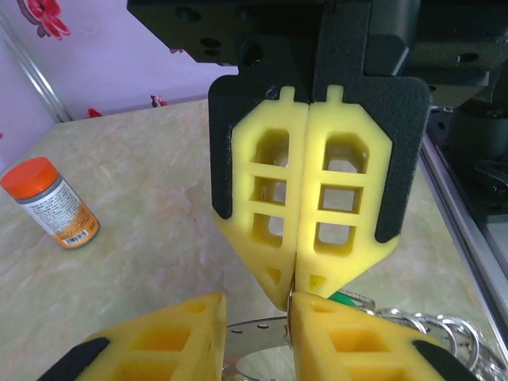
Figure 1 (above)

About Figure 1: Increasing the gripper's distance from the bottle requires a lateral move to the right.
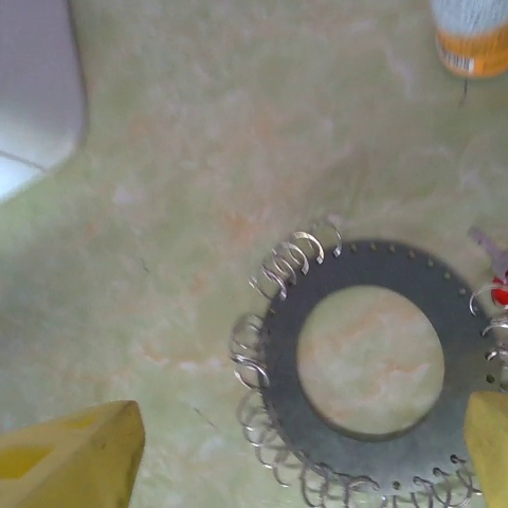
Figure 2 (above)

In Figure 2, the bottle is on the right.
